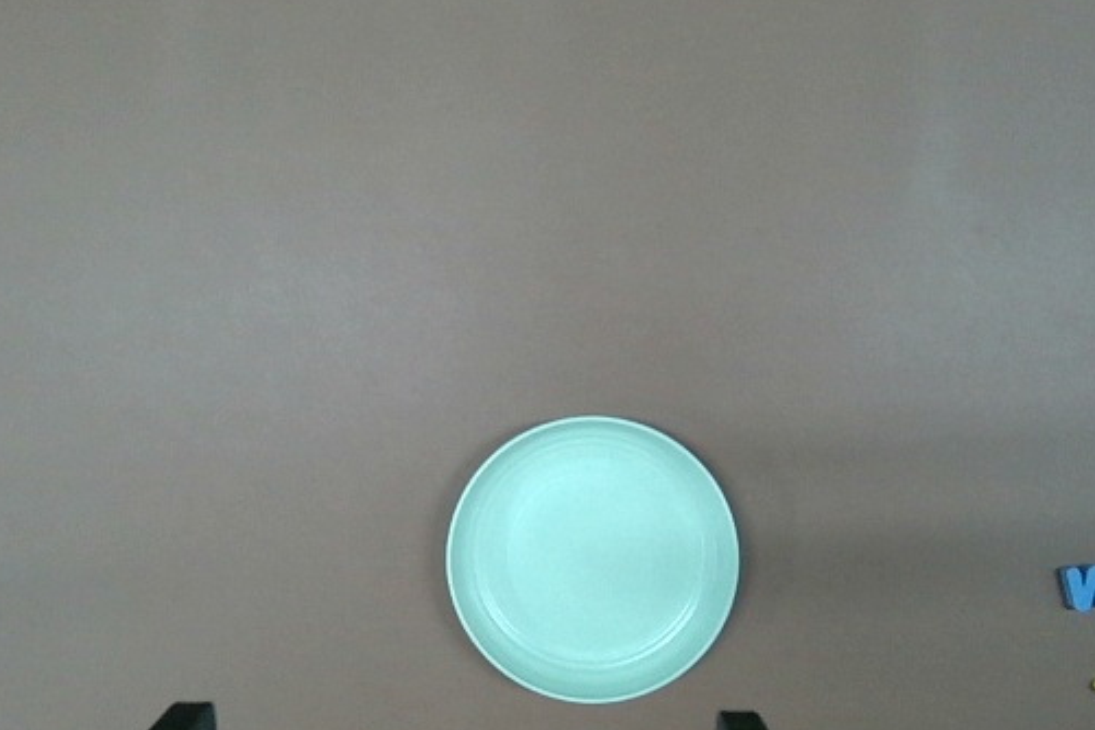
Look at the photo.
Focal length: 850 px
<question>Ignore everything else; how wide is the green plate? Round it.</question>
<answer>8 in.</answer>
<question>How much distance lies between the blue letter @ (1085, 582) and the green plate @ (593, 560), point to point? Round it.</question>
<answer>13 in.</answer>
